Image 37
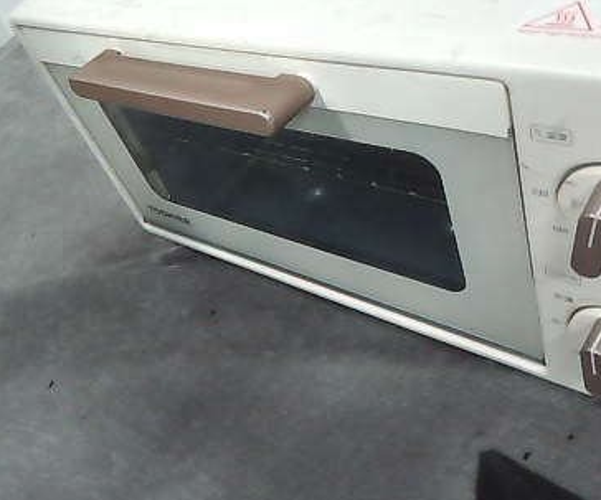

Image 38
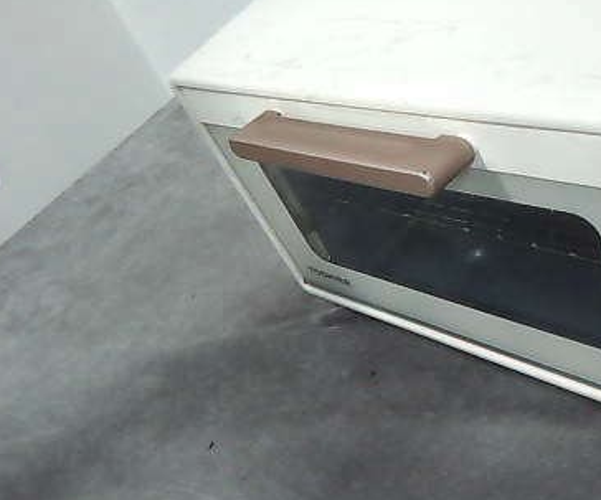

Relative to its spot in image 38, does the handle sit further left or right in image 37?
Left.
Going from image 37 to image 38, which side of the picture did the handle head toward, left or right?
Right.
